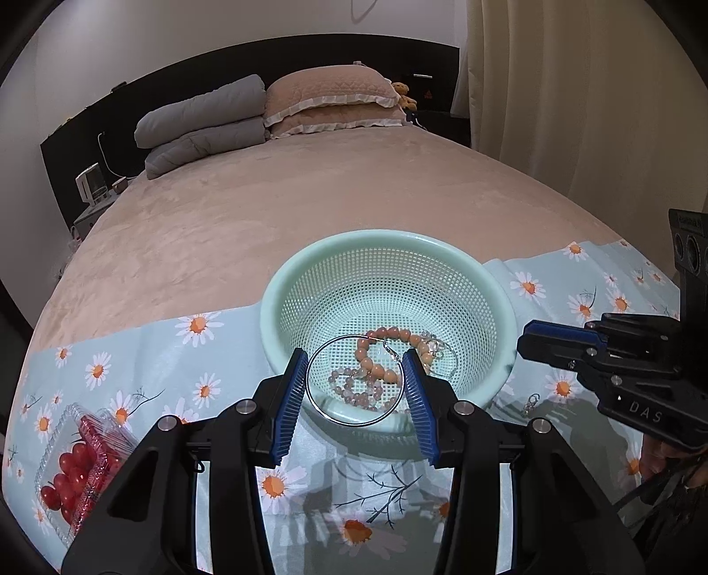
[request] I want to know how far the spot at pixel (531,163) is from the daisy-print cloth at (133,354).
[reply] 1.662 m
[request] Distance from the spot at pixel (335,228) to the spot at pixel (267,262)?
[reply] 0.126 m
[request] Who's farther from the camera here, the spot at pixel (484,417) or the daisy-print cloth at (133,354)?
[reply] The daisy-print cloth at (133,354)
